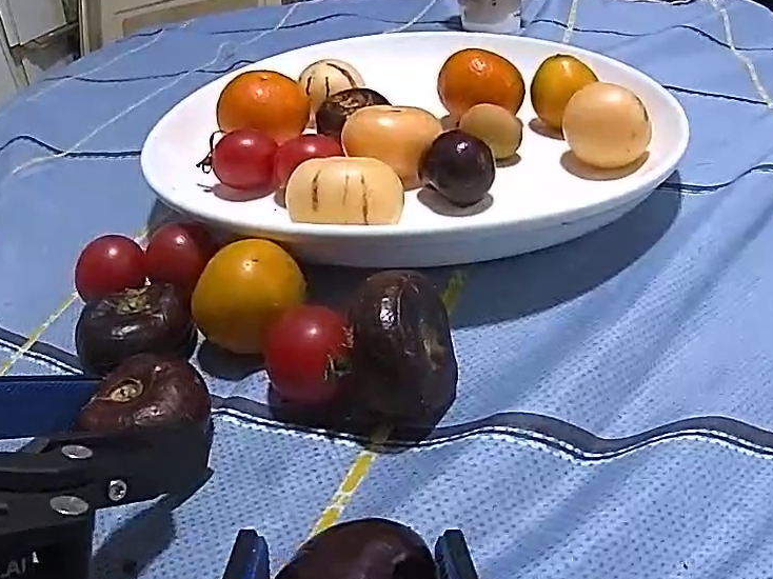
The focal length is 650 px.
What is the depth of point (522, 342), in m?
0.20
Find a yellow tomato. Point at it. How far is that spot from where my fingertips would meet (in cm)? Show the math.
Where the fingertips would meet: at (357, 565), depth ≈ 12.9 cm
Yellow tomato: at (252, 279), depth ≈ 19.9 cm
Ahead = object depth − fingertip depth = 19.9 − 12.9 = 7.0 cm
Right of the fingertips ≈ -3.2 cm
Down from the fingertips ≈ -7.0 cm
Total distance = √(ahead² + right² + down²) = √(7.0² + (-3.2)² + (-7.0)²) = 10.4 cm
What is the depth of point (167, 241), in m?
0.24
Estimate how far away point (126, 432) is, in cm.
14.7
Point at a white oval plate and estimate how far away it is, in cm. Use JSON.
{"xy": [568, 212], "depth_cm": 19.5}
